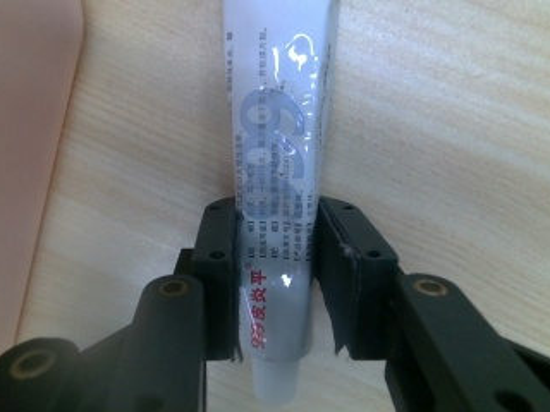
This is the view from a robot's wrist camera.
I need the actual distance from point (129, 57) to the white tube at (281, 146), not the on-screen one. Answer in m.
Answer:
0.055 metres
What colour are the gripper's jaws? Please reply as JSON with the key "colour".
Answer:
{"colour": "black"}
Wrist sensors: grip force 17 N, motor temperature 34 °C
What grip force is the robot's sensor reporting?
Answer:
The reported grip force is 17 N.
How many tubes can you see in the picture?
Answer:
There is one tube.
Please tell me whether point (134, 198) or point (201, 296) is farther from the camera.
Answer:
point (134, 198)
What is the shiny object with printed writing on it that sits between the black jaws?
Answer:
It is a squeezable tube, like those used for ointment or cream.
